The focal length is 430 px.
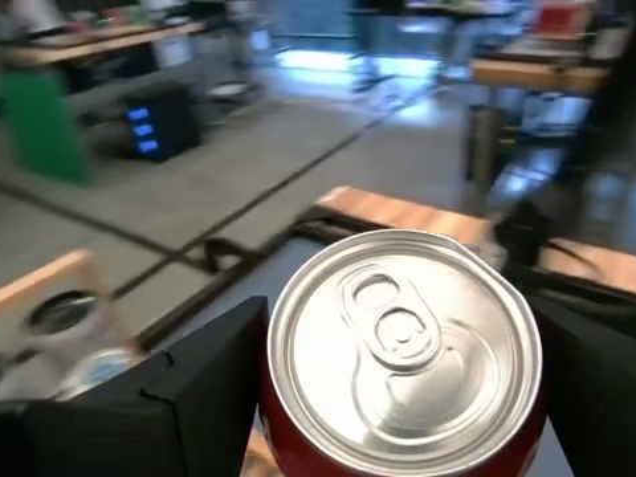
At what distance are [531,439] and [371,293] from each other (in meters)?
0.045

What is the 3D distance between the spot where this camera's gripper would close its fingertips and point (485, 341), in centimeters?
2.4

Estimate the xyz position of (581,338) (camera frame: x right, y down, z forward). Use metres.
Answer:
(0.050, 0.019, 0.076)

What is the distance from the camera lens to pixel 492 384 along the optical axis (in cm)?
8.7

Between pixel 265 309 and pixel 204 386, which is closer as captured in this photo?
pixel 204 386

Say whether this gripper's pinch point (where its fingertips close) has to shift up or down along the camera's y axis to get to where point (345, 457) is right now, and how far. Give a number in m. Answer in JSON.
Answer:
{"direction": "down", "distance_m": 0.022}

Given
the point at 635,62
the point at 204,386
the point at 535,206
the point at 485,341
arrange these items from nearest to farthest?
the point at 204,386 → the point at 485,341 → the point at 635,62 → the point at 535,206

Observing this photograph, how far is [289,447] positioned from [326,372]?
16mm

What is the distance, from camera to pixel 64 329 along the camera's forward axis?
0.349 meters

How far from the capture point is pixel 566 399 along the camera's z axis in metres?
0.082

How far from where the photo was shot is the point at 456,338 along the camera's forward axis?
0.095 metres

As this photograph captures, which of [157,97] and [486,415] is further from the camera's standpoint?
[157,97]

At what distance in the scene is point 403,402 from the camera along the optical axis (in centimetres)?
8.9

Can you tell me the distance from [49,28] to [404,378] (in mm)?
2692

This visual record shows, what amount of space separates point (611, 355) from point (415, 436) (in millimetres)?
40

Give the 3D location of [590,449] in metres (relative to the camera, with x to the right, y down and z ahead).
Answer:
(0.051, 0.040, 0.075)

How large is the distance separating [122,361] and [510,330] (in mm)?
351

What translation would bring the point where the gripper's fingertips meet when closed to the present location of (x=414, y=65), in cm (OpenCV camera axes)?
(83.2, -154.6, 362.6)

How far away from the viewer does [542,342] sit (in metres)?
0.089

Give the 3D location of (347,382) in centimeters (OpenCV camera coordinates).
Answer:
(0.7, 3.1, 9.1)

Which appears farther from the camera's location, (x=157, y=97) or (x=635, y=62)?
(x=157, y=97)

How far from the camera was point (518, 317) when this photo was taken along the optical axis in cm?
9.0

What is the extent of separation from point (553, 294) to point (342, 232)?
37.0cm

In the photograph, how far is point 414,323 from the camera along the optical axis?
0.097 m

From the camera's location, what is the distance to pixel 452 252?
0.105 metres

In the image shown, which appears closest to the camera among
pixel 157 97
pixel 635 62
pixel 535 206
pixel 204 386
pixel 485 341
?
pixel 204 386

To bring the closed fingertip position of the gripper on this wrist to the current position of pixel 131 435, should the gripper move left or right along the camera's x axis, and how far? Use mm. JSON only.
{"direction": "left", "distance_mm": 42}
